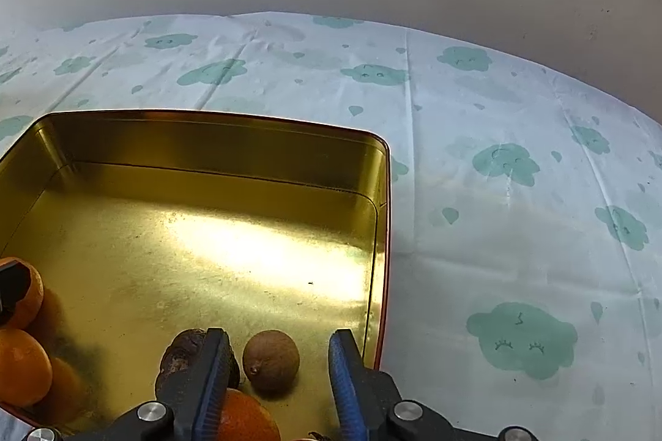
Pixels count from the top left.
[request] Is the brown round fruit at <271, 360> too wide to fit between gripper fingers opened all the way to 49 millimetres? (Y/N)
[reply] N
[request] Up or down in the image: which way must the brown round fruit at <271, 360> move to reach the gold tin tray at <182, 147>?
[reply] Up
[request] Camera-relative depth: does the gold tin tray at <182, 147> move closer or farther to get to the brown round fruit at <271, 360>?
[reply] Closer
